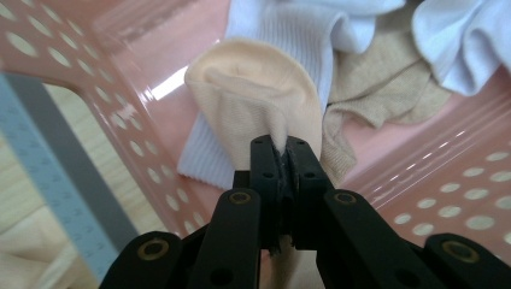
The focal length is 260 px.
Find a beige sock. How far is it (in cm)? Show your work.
Position in the image: (251, 86)
Edges: (214, 130), (308, 78)
Size in the image = sqrt((308 - 214)^2 + (130 - 78)^2) = 107 px
Physical size ≈ 5.0 cm
Distance = focal length * physical size / size in the image = 260 * 5.0 / 107 = 12.1 cm
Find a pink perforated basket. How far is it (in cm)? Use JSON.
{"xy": [111, 48], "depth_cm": 15.6}
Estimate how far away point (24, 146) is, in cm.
7.7
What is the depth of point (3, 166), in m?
0.162
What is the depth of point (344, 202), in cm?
7.1
